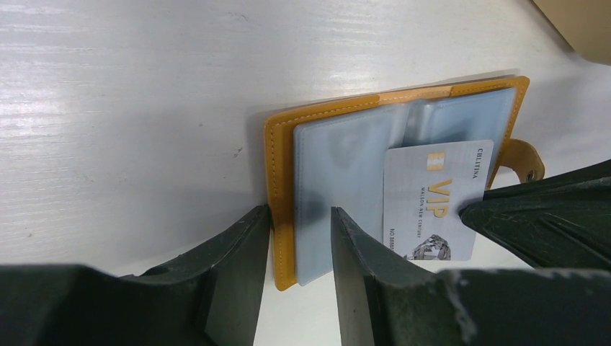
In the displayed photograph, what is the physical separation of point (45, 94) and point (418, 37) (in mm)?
142

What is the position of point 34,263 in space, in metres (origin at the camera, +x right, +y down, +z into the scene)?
(-0.106, 0.033, 0.119)

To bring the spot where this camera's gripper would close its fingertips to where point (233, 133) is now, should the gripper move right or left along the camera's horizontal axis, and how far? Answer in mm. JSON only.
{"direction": "left", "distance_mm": 26}

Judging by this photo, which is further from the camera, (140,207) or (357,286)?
(140,207)

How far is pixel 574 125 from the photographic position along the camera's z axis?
9.56 inches

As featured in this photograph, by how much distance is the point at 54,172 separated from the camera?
0.104m

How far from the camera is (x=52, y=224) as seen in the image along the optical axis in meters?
0.112

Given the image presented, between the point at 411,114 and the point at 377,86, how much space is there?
25 mm

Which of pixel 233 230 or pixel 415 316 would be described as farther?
pixel 233 230

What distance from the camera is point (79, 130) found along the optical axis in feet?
0.332

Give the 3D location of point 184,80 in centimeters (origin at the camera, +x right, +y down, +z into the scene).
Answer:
(-4.4, -3.3, 10.8)

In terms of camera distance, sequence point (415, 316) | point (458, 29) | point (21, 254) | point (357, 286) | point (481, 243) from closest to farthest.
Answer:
point (415, 316), point (357, 286), point (21, 254), point (458, 29), point (481, 243)

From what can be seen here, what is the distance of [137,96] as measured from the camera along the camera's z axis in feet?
0.341

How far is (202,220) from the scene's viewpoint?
0.139 metres

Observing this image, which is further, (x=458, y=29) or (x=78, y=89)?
(x=458, y=29)

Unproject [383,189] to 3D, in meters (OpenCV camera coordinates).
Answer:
(0.040, 0.007, 0.168)

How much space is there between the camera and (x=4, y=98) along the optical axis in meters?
0.090

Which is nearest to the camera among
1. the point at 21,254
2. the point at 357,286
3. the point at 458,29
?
the point at 357,286

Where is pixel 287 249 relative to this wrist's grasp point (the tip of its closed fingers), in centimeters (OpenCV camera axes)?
(-0.7, 2.1, 1.1)

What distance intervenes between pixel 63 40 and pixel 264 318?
0.170 m

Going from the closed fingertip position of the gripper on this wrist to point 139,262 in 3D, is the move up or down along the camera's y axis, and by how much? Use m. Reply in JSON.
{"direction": "down", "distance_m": 0.021}

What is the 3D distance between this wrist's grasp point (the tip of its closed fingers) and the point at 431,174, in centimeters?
7.2

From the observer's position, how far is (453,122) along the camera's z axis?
0.530 ft

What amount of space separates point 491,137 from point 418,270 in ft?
0.471

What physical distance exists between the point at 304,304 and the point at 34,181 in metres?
0.157

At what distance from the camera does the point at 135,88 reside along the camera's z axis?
103 millimetres

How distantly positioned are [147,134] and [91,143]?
0.018m
